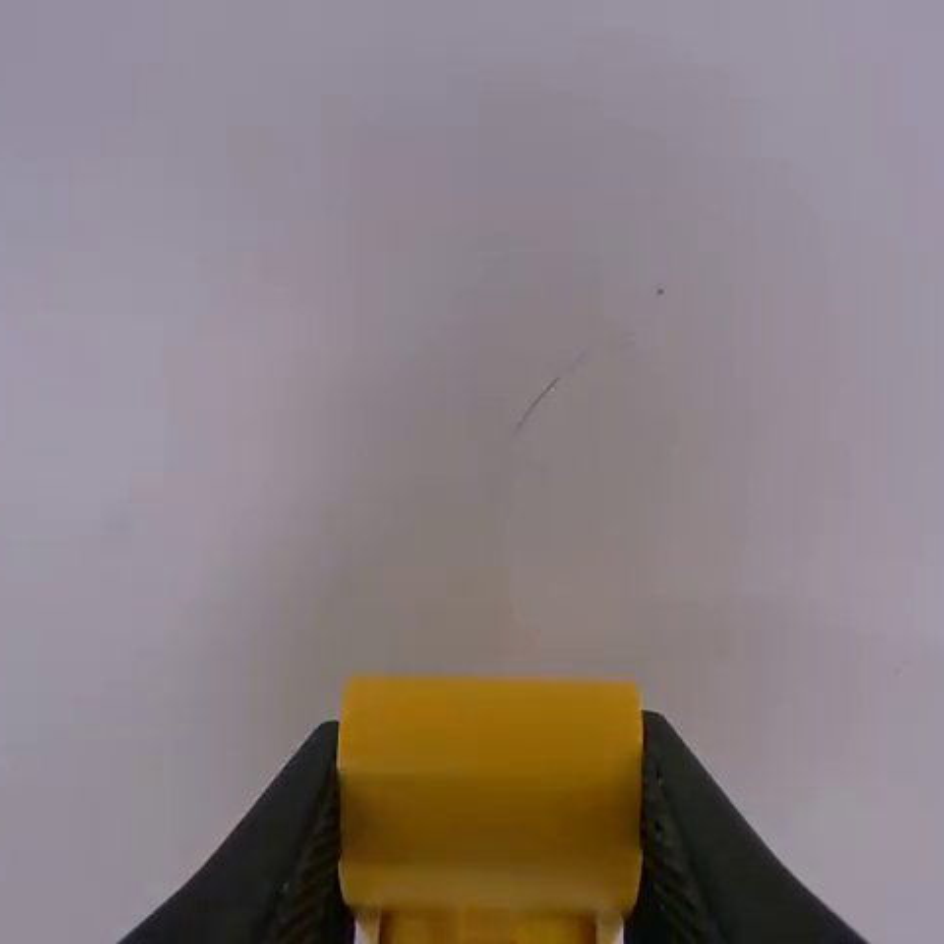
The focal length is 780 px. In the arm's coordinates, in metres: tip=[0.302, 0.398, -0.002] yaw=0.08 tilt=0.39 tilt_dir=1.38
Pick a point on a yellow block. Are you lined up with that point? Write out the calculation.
Yellow block: at (492, 793)
Going straight down, the gripper lands at: (486, 763)
Gap right in the image ≈ -0.001 m
Gap up in the image ≈ 0.003 m
Image right, in the arm's axes = (cos(yaw), sin(yaw)) = (cos(0.08), sin(0.08)) = (0.997, 0.080)
Image up, in the arm's axes = (-sin(yaw), cos(yaw)) = (-0.080, 0.997)
Move = gap right * image right + gap up * image up = -0.001 * (0.997, 0.080) + 0.003 * (-0.080, 0.997) = (-0.001, 0.003) m
Target = tip + move = (0.302, 0.398) + (-0.001, 0.003) = (0.301, 0.401) m
Length of the move = sqrt((-0.001)^2 + 0.003^2) = 0.003 m
Lined up (within 0.02 m)? 0.003 < 0.02, so yes
